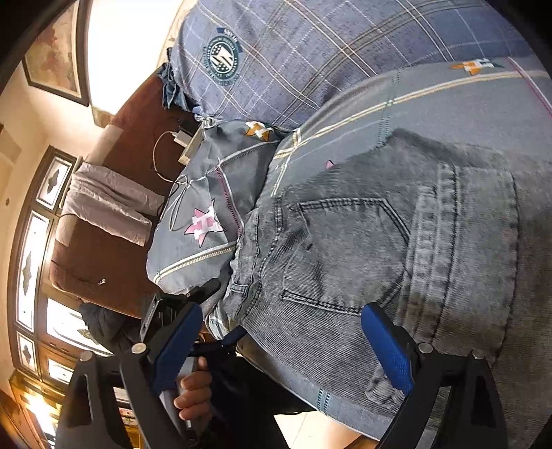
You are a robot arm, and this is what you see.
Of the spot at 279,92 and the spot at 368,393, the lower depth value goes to the spot at 368,393.
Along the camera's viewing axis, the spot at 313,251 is 21 cm out.
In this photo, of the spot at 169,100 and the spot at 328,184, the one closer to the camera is the spot at 328,184.
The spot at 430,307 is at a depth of 11 cm.
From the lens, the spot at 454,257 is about 11 cm away.
